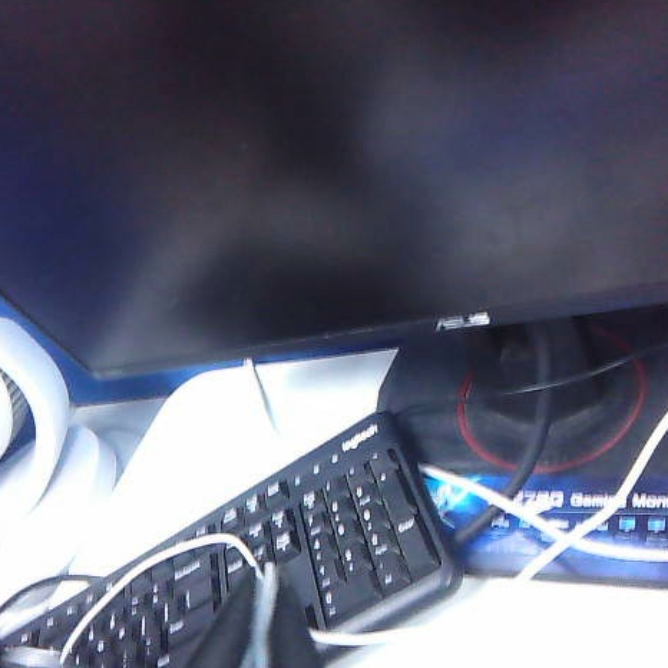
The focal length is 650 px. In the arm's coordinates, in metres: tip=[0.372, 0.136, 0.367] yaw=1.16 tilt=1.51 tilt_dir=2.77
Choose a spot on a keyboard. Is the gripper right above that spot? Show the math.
Keyboard: pixel (290, 541)
Spot straight below the gripper: below the picture
Error right in the picture ~ -0.151 m
Error up in the picture ~ 0.206 m
Picture right, in the arm's axes = (cos(yaw), sin(yaw)) = (cos(1.16), sin(1.16)) = (0.399, 0.917)
Picture up, in the arm's axes = (-sin(yaw), cos(yaw)) = (-0.917, 0.399)
Move = error right * picture right + error up * picture up = -0.151 * (0.399, 0.917) + 0.206 * (-0.917, 0.399) = (-0.249, -0.056) m
Goal = tip + move = (0.372, 0.136) + (-0.249, -0.056) = (0.123, 0.080) m
Length of the move = sqrt((-0.249)**2 + (-0.056)**2) = 0.255 m
Lined up (within 0.02 m)? 0.255 >= 0.02, so no
